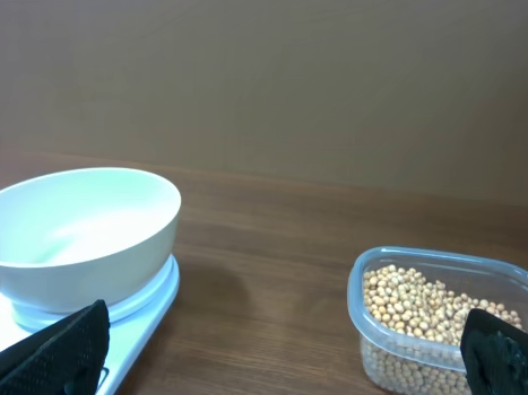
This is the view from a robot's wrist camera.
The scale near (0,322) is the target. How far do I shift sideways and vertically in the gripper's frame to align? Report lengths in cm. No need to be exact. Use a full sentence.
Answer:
Aligning the claw with the scale near (0,322) in the tool frame takes 23 cm to the left and 15 cm down.
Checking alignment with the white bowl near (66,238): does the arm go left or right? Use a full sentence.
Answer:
The side of the gripper that the white bowl near (66,238) is on is the left.
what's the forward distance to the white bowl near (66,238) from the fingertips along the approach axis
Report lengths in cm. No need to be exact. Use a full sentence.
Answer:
Ignoring sideways offset, the white bowl near (66,238) is ahead of the fingertips along the approach axis by 24 cm.
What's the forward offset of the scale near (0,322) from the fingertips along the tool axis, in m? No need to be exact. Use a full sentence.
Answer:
For the fingertips to be even with the scale near (0,322), the arm must advance 0.15 m.
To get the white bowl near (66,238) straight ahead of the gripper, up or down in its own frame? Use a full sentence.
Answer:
To aim directly at the white bowl near (66,238), the end effector must shift, in its own frame, down.
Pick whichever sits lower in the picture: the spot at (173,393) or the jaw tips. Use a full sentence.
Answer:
In the picture, the spot at (173,393) appears lower than the jaw tips.
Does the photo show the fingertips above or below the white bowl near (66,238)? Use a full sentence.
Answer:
The fingertips appear below the white bowl near (66,238) in the photo.
